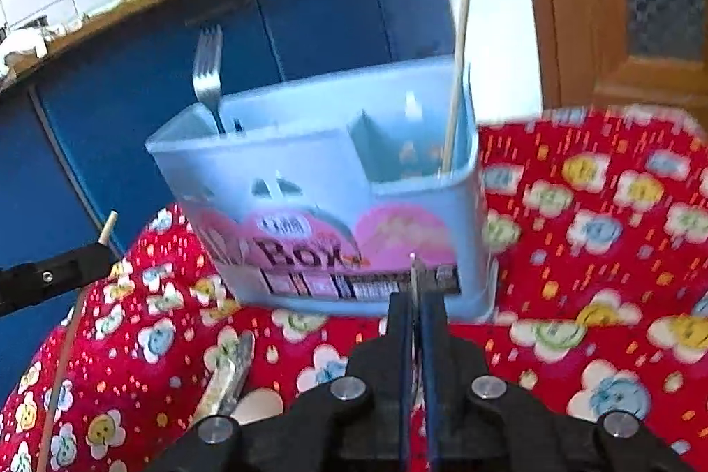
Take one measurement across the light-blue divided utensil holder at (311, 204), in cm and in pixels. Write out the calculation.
Real size ≈ 14.3 cm
Edges: (303, 80), (335, 313)
Apparent size = sqrt((335 - 303)^2 + (313 - 80)^2) = 235 px
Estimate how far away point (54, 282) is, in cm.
14.6
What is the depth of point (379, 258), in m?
0.223
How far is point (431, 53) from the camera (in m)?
1.314
